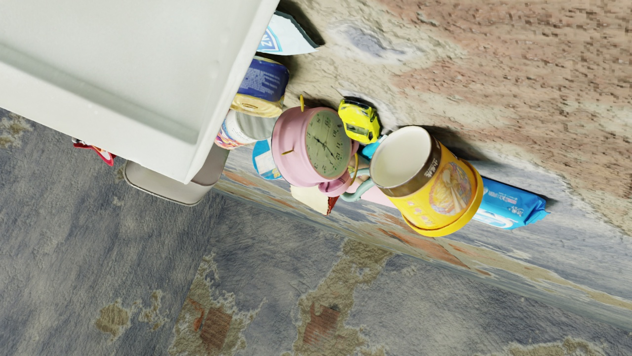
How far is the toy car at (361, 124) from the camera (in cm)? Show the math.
Edges: (361, 102), (361, 144)
True size across the view ≈ 5.5 cm
Size in the image = 144 − 102 = 42 px
Focal length ≈ 450 px
Depth = focal length × true size ÷ size in the image = 450 × 5.5 ÷ 42 = 58.9 cm
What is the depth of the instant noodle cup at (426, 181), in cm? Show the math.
Edges: (384, 139), (468, 222)
True size across the view ≈ 15.6 cm
Size in the image = √((468 − 384)² + (222 − 139)²) = 118 px
Depth = focal length × true size ÷ size in the image = 450 × 15.6 ÷ 118 = 59.5 cm
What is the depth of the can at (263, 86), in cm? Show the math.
Edges: (270, 59), (252, 116)
True size across the view ≈ 7.3 cm
Size in the image = √((270 − 252)² + (116 − 59)²) = 60 px
Depth = focal length × true size ÷ size in the image = 450 × 7.3 ÷ 60 = 54.8 cm
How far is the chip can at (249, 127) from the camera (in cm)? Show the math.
Edges: (214, 143), (277, 116)
True size across the view ≈ 11.7 cm
Size in the image = √((277 − 214)² + (143 − 116)²) = 69 px
Depth = focal length × true size ÷ size in the image = 450 × 11.7 ÷ 69 = 76.3 cm
